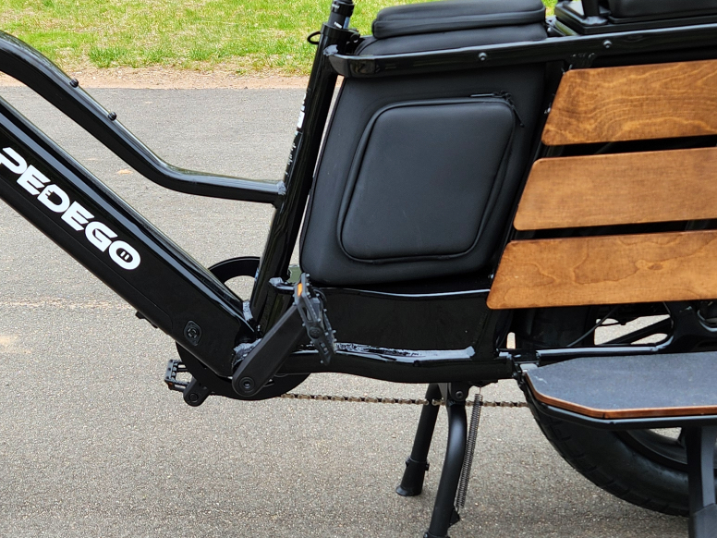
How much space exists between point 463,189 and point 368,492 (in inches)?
36.0

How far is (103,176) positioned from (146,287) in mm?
2521

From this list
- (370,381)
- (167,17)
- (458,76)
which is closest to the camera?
(458,76)

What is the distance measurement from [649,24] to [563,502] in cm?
125

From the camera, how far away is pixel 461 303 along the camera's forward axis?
2.43 m

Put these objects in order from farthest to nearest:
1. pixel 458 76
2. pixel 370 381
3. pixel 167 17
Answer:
1. pixel 167 17
2. pixel 370 381
3. pixel 458 76

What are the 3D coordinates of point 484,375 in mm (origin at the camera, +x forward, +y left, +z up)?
(2501, -269, -228)

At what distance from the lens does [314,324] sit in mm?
2412

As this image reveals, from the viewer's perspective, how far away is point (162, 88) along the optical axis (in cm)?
669

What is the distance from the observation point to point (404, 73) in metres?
2.18

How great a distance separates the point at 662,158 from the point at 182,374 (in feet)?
3.81

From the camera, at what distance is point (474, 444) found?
2.76 m

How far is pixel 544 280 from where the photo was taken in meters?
2.35

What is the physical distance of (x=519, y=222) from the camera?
2.28m

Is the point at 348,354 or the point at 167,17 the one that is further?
the point at 167,17

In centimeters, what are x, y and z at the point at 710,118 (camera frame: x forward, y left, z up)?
(220, -67, 29)

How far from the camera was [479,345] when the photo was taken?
247 centimetres

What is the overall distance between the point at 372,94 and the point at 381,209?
24cm

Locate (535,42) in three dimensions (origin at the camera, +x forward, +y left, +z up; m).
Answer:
(2.14, -0.33, 0.43)

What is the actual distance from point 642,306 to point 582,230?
28cm

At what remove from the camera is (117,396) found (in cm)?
327

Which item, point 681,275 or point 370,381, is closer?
point 681,275

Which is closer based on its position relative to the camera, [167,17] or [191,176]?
[191,176]
